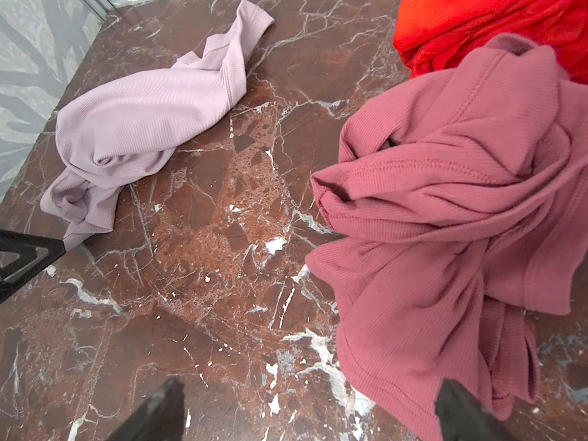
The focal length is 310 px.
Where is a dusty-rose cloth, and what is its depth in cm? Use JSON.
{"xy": [123, 126], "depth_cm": 35.6}
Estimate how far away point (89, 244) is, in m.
0.39
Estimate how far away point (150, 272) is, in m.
0.34
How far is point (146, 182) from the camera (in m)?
0.39
